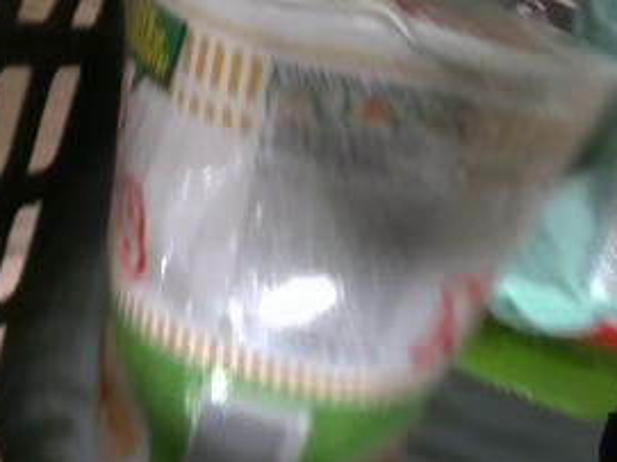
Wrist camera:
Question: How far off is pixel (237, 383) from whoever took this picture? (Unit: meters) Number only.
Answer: 0.124

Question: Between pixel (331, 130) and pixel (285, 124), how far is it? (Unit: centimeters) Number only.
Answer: 0.6

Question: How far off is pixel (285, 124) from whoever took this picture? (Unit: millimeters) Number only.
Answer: 103

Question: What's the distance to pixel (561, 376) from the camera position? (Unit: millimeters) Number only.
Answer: 189

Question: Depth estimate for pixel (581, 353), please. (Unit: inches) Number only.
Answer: 7.3

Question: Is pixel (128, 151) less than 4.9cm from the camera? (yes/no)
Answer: no

